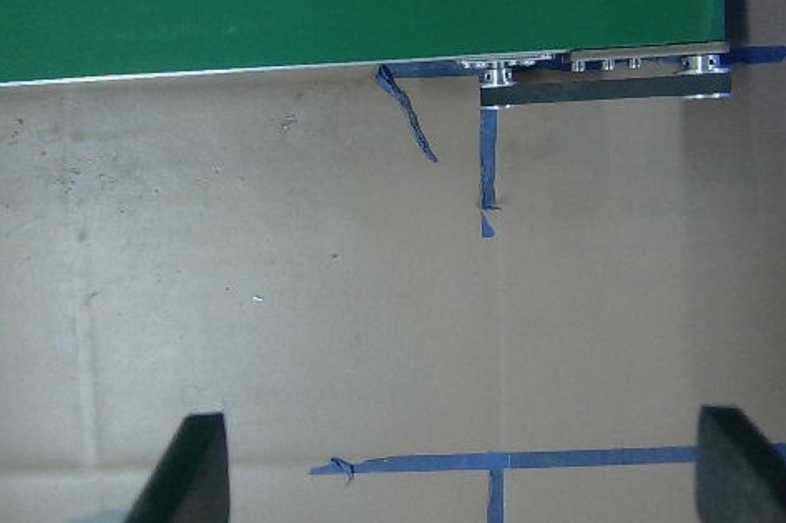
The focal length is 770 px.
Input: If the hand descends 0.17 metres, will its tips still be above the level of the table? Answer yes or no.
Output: Yes
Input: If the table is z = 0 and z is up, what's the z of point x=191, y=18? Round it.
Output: About 0.07 metres
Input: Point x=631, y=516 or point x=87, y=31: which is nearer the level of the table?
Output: Point x=631, y=516
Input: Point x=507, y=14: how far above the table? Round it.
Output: About 0.07 metres
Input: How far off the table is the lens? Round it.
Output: About 0.46 metres
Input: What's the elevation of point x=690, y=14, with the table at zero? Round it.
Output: About 0.07 metres
